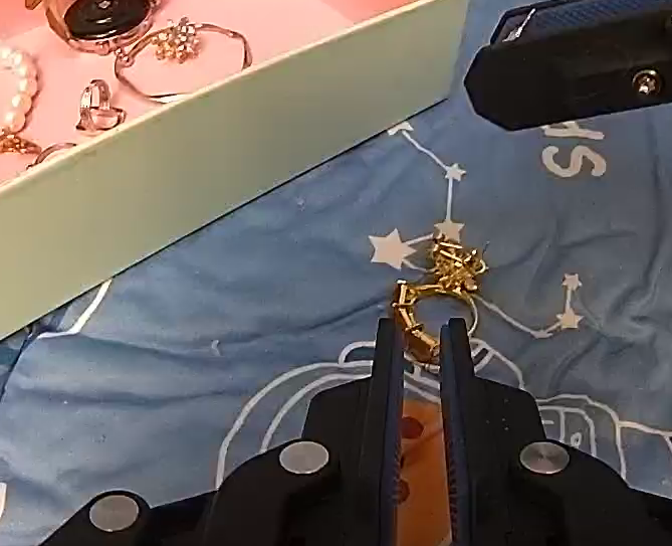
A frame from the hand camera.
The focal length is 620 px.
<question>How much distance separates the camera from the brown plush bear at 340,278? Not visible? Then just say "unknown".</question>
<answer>unknown</answer>
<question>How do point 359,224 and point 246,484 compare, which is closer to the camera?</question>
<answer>point 246,484</answer>
